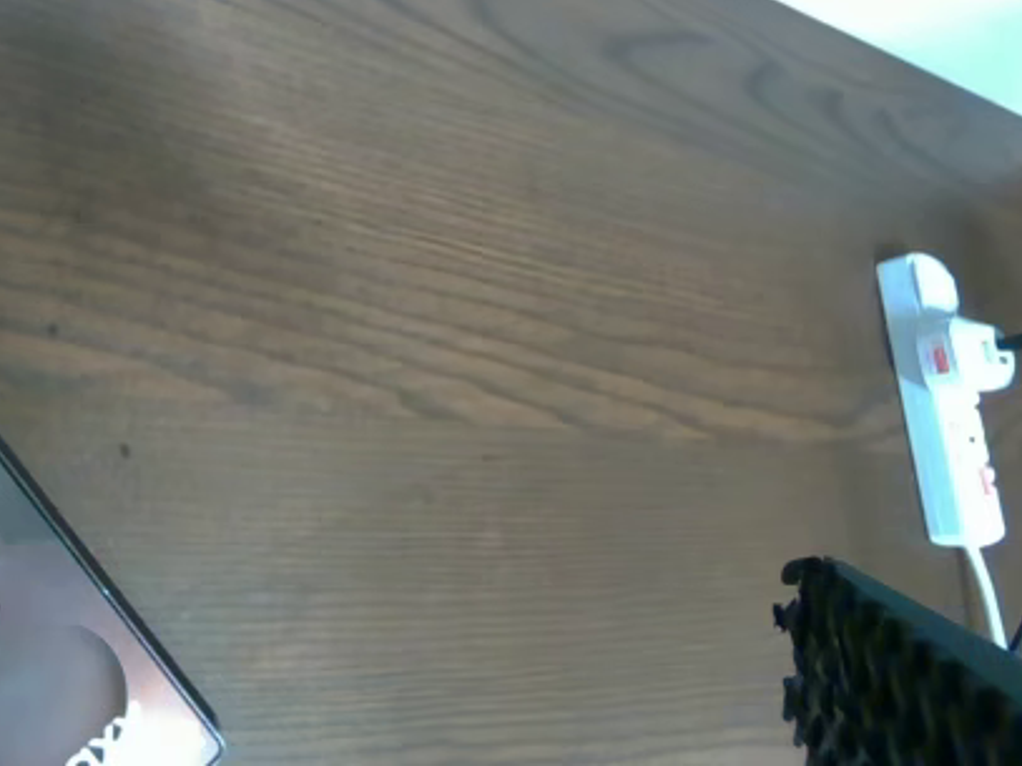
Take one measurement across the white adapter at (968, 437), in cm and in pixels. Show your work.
Actual size ≈ 20.1 cm
Endpoints: (932, 257), (990, 543)
Size in the image = √((990 - 932)² + (543 - 257)²) = 292 px
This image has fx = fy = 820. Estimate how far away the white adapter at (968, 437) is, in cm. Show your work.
Distance from the camera = focal length × actual size / size in the image = 820 × 20.1 / 292 = 56.4 cm
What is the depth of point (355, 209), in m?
0.394
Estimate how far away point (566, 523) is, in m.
0.408
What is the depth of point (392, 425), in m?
0.374
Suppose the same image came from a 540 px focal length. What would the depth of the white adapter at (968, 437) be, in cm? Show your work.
Distance from the camera = focal length × actual size / size in the image = 540 × 20.1 / 292 = 37.2 cm
